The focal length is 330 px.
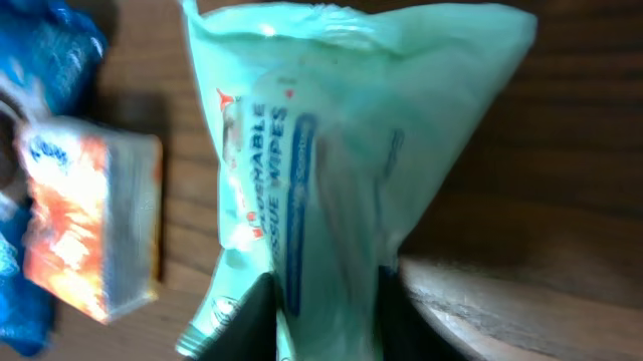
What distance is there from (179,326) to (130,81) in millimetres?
112

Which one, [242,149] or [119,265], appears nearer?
[242,149]

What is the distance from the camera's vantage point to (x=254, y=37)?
10.3 cm

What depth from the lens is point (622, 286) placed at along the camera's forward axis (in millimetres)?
86

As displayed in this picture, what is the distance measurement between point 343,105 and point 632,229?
0.08 metres

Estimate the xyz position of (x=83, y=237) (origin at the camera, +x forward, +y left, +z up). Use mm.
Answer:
(117, 85, -21)

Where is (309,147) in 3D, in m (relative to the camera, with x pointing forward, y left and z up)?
(0.072, 0.002, 0.007)

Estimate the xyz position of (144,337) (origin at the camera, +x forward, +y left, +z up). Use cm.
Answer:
(16.2, 8.7, -7.9)

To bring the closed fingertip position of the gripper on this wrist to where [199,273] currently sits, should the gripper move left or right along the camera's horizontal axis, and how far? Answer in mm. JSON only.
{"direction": "left", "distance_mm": 51}

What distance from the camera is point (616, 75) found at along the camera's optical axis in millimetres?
79

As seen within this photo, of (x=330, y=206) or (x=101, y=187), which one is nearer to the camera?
(x=330, y=206)

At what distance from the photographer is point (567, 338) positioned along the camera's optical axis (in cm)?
9.2

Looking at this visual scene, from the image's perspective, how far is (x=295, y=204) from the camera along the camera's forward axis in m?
0.07

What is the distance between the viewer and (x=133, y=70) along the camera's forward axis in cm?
13.6

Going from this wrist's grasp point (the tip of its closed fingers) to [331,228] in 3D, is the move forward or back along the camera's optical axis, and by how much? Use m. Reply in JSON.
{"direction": "back", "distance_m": 0.018}

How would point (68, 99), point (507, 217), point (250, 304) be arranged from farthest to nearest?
point (68, 99)
point (507, 217)
point (250, 304)

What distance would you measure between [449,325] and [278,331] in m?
0.06

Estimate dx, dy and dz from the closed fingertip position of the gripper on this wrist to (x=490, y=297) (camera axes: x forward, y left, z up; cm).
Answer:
(0.4, -5.2, -0.1)

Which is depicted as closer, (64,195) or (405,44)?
(405,44)

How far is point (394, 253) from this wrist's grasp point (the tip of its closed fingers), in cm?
2.8

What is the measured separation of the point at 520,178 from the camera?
0.09 meters

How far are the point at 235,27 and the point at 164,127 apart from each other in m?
0.06

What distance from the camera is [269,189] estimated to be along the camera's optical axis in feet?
0.24

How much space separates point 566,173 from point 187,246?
13.8cm

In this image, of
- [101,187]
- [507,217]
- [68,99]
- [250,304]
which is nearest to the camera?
[250,304]

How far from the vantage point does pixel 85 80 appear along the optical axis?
13.8cm

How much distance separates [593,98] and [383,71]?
0.174 feet
